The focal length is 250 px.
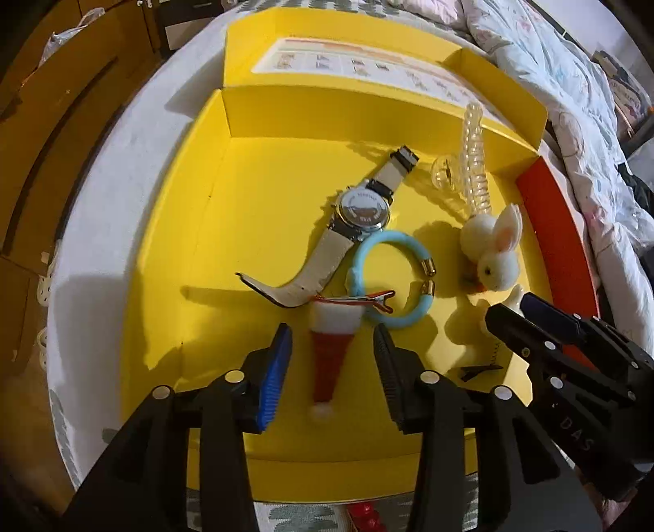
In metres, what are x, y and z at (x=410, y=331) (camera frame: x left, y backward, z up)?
(-0.052, -0.150, -0.041)

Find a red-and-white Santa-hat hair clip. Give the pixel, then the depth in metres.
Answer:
(332, 352), 0.122 metres

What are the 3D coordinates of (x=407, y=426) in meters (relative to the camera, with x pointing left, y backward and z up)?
(-0.024, -0.063, -0.049)

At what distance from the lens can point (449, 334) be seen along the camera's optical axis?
0.152 m

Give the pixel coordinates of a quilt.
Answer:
(572, 90)

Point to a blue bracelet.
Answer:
[417, 313]

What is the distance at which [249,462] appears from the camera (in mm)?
109

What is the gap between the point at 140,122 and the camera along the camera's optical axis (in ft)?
0.630

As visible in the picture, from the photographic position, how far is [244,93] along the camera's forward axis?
0.158 m

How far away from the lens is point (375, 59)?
218mm

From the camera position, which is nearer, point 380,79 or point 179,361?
point 179,361

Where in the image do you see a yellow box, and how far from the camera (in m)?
[172,262], 0.126 m

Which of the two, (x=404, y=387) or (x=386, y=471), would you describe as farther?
(x=386, y=471)

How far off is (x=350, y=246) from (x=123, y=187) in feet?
0.672

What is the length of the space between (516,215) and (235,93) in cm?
21.6

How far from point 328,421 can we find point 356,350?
46 millimetres

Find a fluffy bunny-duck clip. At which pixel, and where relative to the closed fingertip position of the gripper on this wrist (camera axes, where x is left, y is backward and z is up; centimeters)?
(497,254), offset (-10.5, -0.1, 4.2)

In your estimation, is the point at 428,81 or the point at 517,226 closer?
the point at 517,226

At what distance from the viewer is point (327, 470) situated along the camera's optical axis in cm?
10.8

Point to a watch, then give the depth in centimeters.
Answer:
(360, 209), 16.7 centimeters

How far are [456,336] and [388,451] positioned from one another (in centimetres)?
8.8

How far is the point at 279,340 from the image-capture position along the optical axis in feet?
0.337

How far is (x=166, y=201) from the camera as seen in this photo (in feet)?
0.369
